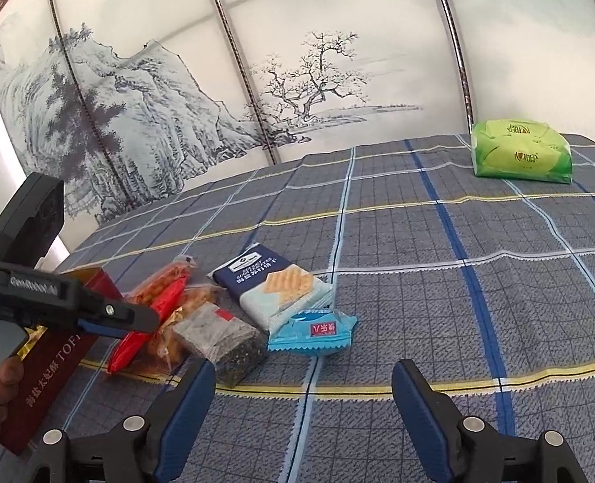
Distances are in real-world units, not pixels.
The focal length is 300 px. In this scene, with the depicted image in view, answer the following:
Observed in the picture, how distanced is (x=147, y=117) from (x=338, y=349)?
2.773ft

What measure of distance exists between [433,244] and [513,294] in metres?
0.087

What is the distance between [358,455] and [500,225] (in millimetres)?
228

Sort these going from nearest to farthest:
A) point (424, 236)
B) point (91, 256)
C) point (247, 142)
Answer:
1. point (424, 236)
2. point (91, 256)
3. point (247, 142)

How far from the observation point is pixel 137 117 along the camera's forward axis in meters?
0.734

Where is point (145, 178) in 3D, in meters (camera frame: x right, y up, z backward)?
(-0.463, 0.205, -0.836)

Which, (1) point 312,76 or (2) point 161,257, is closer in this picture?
(2) point 161,257

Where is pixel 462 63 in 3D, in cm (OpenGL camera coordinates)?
(35.6, 41.2, -51.8)

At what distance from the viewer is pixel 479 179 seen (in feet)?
1.050

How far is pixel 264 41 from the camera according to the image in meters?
0.607

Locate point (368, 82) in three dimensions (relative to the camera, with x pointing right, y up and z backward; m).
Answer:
(0.158, 0.367, -0.610)

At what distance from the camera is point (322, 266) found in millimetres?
255

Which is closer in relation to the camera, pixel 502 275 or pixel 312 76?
pixel 502 275

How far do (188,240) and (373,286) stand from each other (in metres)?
0.290

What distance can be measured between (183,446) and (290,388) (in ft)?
0.327

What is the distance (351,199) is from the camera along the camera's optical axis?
362 millimetres

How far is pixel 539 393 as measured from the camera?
4.03 inches

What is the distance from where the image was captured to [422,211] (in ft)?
0.949

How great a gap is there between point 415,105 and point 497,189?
1.339ft

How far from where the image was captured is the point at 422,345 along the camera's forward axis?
0.157 metres

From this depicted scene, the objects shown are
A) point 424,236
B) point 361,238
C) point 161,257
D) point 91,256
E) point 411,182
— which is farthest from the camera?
point 91,256

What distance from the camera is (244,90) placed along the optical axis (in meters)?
0.686
